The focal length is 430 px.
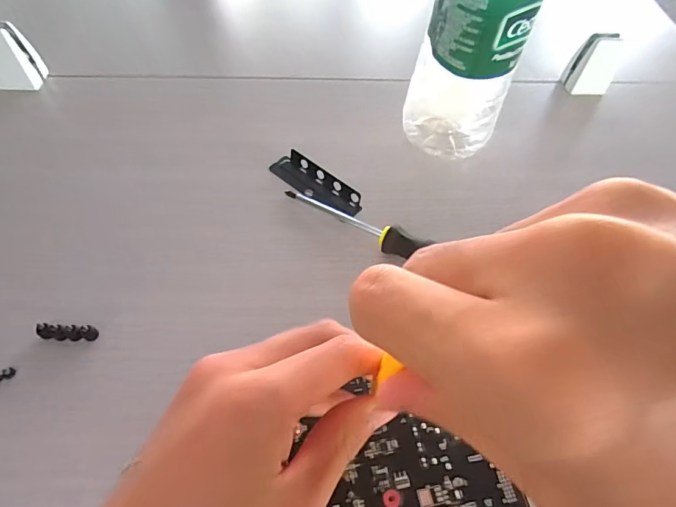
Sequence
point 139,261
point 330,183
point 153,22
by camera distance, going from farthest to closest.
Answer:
point 153,22 → point 330,183 → point 139,261

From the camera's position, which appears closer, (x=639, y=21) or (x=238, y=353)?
(x=238, y=353)

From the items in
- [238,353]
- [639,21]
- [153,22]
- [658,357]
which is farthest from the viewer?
[639,21]

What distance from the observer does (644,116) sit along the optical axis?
1.593ft

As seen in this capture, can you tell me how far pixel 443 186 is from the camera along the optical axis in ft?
1.328

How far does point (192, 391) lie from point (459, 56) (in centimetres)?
29.5

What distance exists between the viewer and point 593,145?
46.6cm

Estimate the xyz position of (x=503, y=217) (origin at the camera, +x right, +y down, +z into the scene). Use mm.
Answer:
(143, -31, 371)

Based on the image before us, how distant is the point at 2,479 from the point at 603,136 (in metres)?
0.603

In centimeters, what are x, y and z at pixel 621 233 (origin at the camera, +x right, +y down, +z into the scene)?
(4.7, -0.3, 7.2)

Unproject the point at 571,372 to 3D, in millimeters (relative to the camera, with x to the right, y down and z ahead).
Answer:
(37, 19, 68)

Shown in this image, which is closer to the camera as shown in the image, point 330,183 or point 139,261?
point 139,261

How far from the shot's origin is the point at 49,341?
0.295m

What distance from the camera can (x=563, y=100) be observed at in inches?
19.20

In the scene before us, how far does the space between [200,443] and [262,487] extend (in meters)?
0.024

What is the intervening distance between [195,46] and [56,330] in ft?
1.200

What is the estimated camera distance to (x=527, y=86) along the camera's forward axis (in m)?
0.502

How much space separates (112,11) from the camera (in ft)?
1.830

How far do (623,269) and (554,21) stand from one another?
2.355 ft

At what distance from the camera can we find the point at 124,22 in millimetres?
542

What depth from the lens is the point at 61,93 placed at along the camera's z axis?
465 mm

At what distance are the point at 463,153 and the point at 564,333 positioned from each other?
1.209 feet
